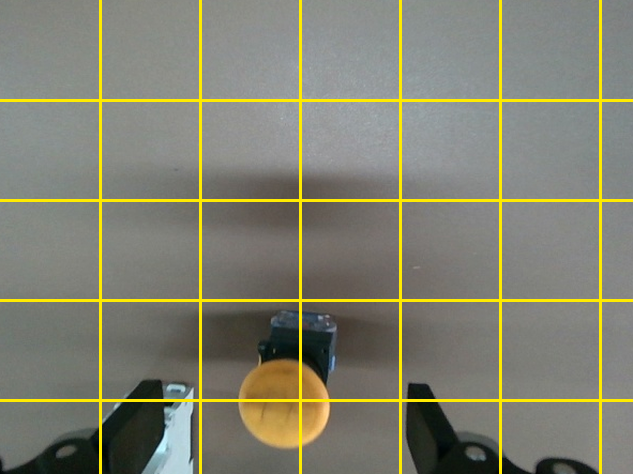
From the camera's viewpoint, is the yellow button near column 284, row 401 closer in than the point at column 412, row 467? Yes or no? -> yes
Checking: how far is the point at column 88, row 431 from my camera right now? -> approximately 248 mm
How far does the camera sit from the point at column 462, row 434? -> approximately 265 mm
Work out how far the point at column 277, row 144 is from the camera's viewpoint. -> approximately 228 mm
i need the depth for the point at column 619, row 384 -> approximately 246 mm
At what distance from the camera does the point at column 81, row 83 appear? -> approximately 226 mm
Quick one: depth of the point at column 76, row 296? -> approximately 249 mm
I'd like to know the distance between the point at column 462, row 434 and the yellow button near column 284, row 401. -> approximately 156 mm
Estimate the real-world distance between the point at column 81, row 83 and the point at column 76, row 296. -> approximately 124 mm
